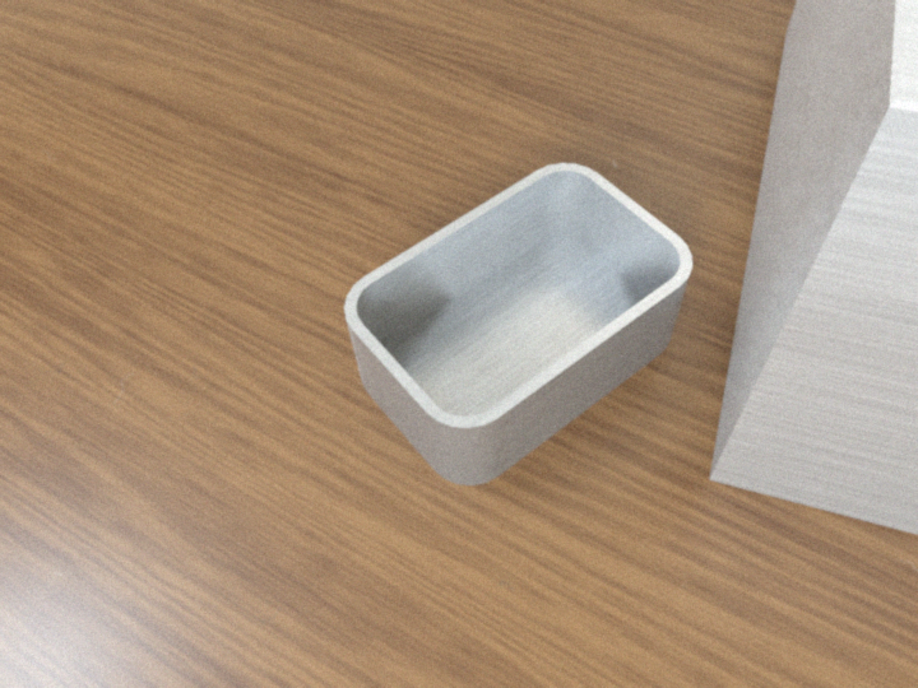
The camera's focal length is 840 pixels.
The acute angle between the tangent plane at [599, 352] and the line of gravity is 1°.
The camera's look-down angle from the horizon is 56°.
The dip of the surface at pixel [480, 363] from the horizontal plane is 0°.
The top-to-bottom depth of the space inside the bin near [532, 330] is 0.03 m.
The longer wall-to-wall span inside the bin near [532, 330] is 0.09 m.
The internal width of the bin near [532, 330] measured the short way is 0.06 m.
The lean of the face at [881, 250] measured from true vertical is 0°.
